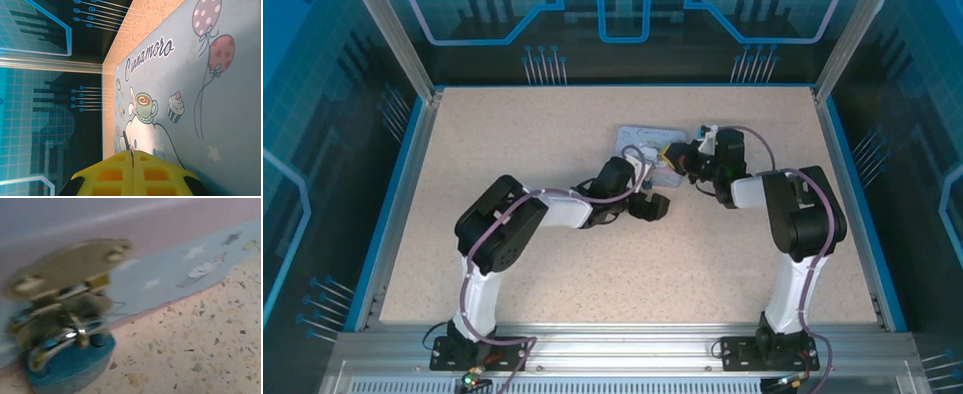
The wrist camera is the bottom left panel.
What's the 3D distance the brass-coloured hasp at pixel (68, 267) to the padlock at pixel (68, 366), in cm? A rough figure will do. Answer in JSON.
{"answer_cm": 4}
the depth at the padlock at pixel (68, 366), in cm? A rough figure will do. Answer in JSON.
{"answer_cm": 9}
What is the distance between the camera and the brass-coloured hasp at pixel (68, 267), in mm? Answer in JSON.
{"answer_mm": 57}
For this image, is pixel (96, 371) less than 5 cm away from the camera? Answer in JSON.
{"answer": false}
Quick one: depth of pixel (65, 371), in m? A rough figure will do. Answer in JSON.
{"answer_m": 0.09}
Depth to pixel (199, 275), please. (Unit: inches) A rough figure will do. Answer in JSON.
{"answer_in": 4}
